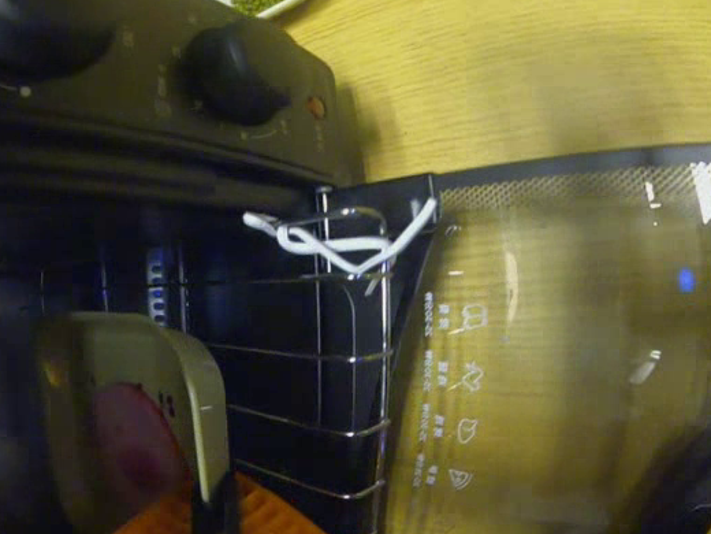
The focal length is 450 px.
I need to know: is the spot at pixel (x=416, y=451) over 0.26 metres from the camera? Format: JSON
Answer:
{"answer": false}
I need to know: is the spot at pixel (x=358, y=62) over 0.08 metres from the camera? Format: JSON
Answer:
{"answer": true}
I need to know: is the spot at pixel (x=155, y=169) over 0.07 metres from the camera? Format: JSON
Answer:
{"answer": true}
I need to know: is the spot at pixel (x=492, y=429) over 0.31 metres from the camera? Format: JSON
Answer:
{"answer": false}
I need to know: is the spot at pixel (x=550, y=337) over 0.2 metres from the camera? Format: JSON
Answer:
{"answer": false}
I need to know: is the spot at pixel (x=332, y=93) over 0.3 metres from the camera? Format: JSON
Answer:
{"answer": false}
